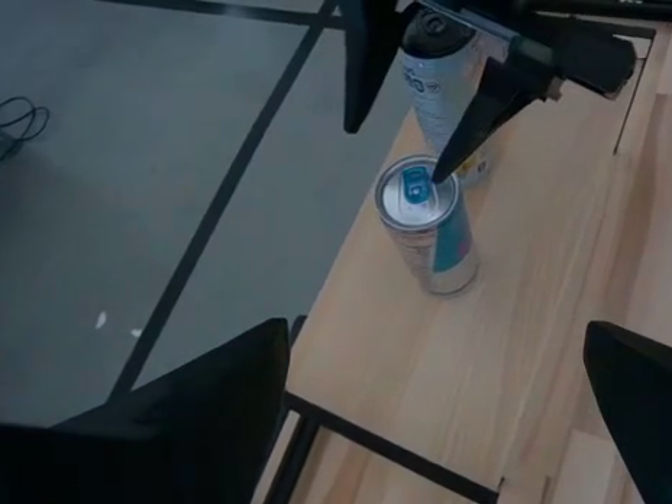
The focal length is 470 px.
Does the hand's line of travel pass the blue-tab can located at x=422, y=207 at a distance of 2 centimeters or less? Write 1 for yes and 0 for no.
1
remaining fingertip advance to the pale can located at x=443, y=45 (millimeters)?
220 millimeters
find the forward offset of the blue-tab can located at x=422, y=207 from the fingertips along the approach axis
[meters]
0.174 meters
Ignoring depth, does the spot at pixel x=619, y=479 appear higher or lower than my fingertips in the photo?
lower
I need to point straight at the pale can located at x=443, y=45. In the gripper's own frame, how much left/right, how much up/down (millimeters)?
right: 11 millimeters, then up: 85 millimeters
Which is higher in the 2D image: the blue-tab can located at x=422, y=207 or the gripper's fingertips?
the blue-tab can located at x=422, y=207
